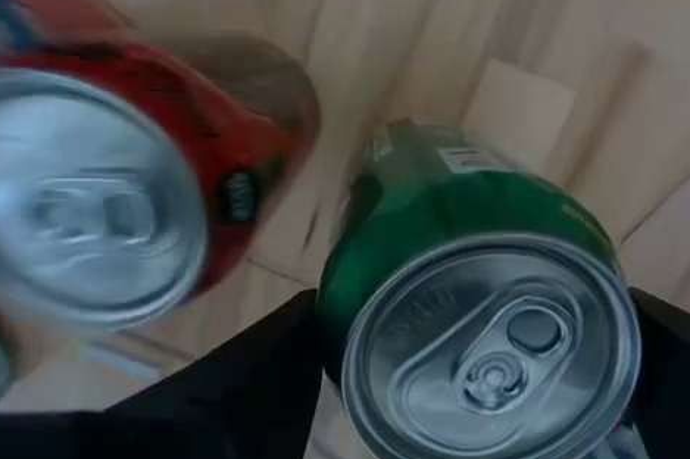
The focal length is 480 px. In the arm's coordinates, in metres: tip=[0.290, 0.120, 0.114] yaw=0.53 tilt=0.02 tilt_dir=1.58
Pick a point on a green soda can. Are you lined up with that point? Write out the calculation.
Green soda can: at (475, 330)
Where the gripper would land: (456, 314)
Offset right in the image ≈ 0.001 m
Offset up in the image ≈ 0.010 m (measured in the arm's xy plane; from this camera angle, the point appears below the landing spot)
Image right, in the arm's axes = (cos(yaw), sin(yaw)) = (cos(0.53), sin(0.53)) = (0.863, 0.506)
Image up, in the arm's axes = (-sin(yaw), cos(yaw)) = (-0.506, 0.863)
Move = offset right * image right + offset up * image up = 0.001 * (0.863, 0.506) + 0.010 * (-0.506, 0.863) = (-0.004, 0.009) m
Goal = tip + move = (0.290, 0.120) + (-0.004, 0.009) = (0.286, 0.129) m
Distance to move = sqrt((-0.004)^2 + 0.009^2) = 0.010 m
Lined up (within 0.02 m)? 0.010 < 0.02, so yes
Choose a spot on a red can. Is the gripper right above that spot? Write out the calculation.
Red can: at (100, 181)
Where the gripper would land: (456, 314)
Offset right in the image ≈ -0.072 m
Offset up in the image ≈ 0.033 m
Image right, in the arm's axes = (cos(yaw), sin(yaw)) = (cos(0.53), sin(0.53)) = (0.863, 0.506)
Image up, in the arm's axes = (-sin(yaw), cos(yaw)) = (-0.506, 0.863)
Move = offset right * image right + offset up * image up = -0.072 * (0.863, 0.506) + 0.033 * (-0.506, 0.863) = (-0.079, -0.008) m
Goal = tip + move = (0.290, 0.120) + (-0.079, -0.008) = (0.211, 0.112) m
Distance to move = sqrt((-0.079)^2 + (-0.008)^2) = 0.079 m
Lined up (within 0.02 m)? 0.079 >= 0.02, so no
